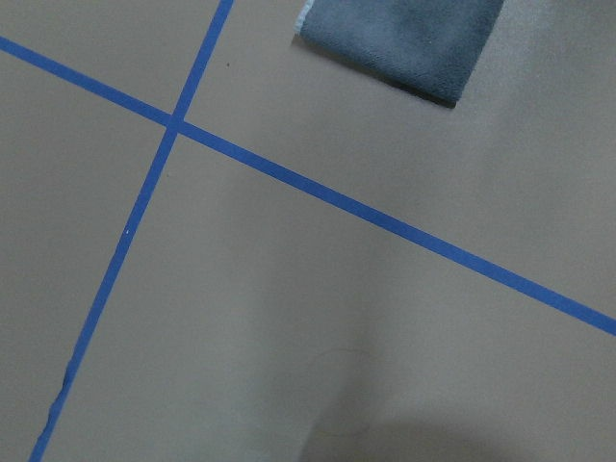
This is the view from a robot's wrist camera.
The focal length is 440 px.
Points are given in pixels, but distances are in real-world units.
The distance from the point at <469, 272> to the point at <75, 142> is 12.5 in.
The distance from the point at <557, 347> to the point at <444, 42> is 8.7 in.
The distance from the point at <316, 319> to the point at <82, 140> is 9.1 in.
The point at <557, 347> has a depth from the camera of 11.9 in.
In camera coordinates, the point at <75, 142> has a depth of 14.0 in.
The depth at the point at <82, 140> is 13.9 in.
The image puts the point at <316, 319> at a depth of 13.0 in.
